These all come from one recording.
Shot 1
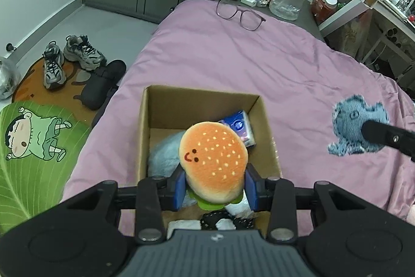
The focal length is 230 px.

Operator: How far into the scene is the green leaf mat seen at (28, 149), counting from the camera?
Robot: 64.4 cm
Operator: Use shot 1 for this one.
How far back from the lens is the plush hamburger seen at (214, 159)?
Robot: 13.5 cm
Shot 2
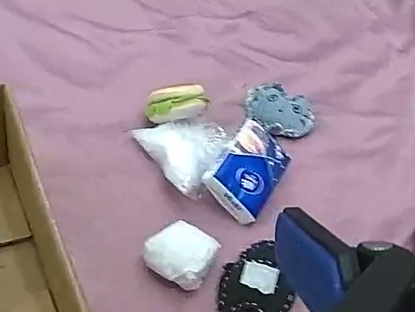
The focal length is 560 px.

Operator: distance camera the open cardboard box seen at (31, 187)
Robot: 34.9 cm
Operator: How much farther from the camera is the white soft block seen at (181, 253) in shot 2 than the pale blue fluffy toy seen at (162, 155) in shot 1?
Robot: 13.2 cm
